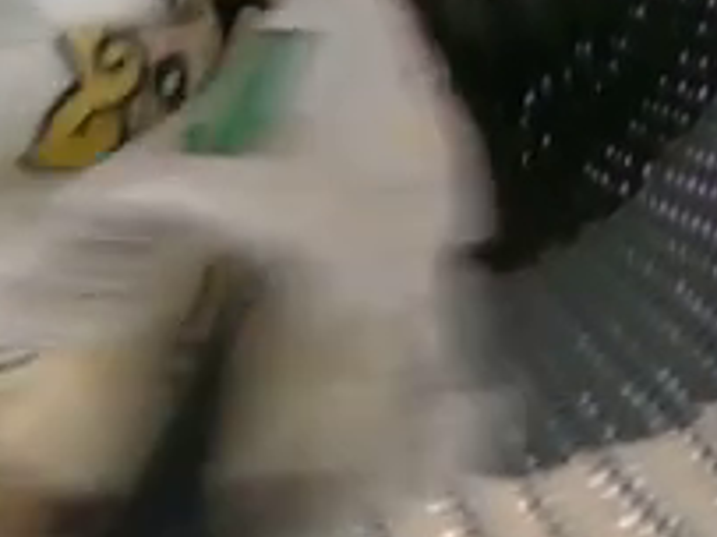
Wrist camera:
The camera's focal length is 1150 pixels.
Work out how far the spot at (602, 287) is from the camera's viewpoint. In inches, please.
20.4

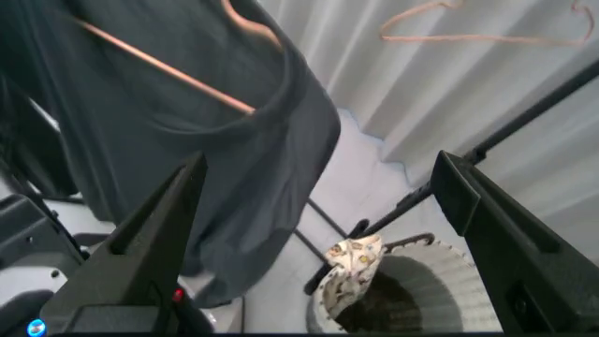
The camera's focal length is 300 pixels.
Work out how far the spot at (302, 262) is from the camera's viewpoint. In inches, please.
44.7

